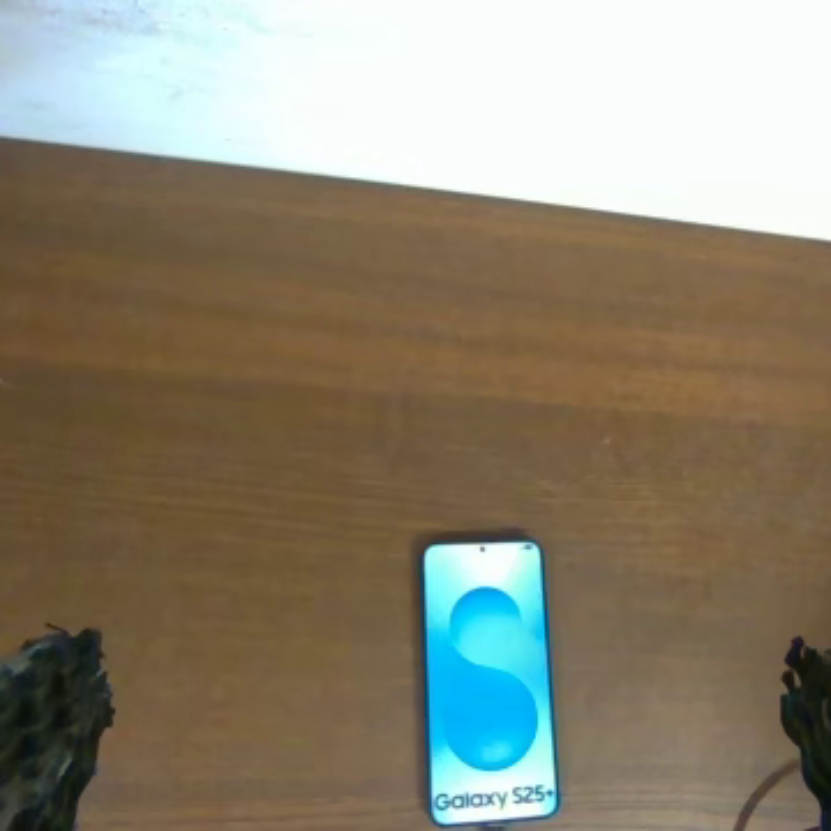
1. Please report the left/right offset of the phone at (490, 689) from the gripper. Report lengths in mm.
Just about 16 mm right.
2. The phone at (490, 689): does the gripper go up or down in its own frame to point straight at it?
The gripper should go down.
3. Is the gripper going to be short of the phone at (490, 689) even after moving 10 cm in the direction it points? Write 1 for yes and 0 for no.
1
